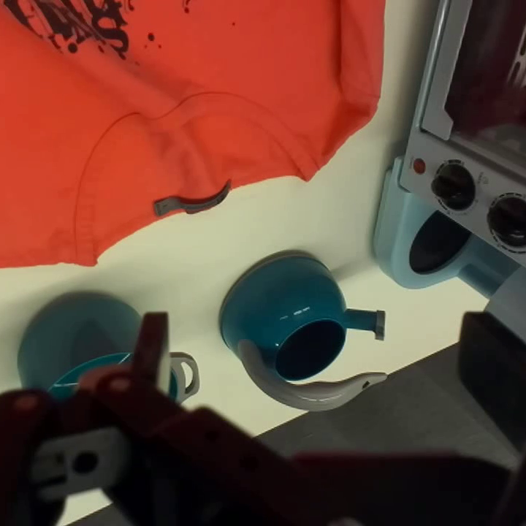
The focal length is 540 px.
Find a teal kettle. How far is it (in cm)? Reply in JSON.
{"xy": [280, 299], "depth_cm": 48.2}
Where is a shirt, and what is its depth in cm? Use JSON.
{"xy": [14, 147], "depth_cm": 34.0}
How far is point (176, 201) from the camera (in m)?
0.422
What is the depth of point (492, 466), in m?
0.092
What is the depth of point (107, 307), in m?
0.429
